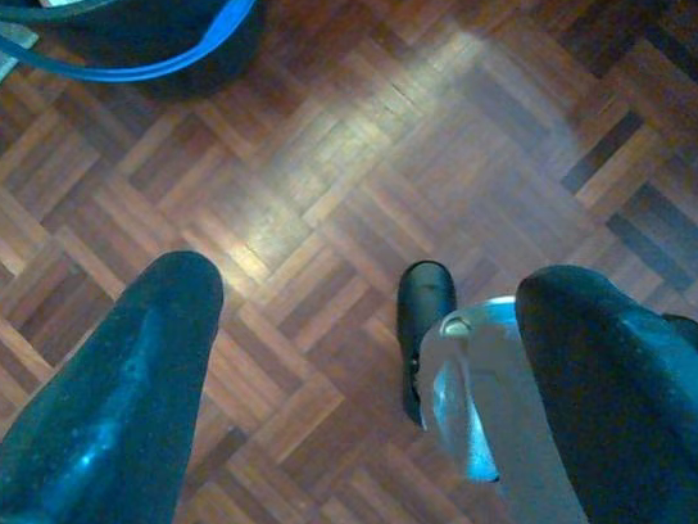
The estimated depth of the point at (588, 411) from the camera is 8 centimetres.
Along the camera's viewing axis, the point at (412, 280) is 63 centimetres out.
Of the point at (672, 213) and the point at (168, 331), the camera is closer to the point at (168, 331).
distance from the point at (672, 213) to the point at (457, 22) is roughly 35 centimetres
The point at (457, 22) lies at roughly 64 centimetres from the camera.
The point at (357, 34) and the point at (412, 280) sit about 32 centimetres from each other.
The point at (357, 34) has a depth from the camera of 65 centimetres.
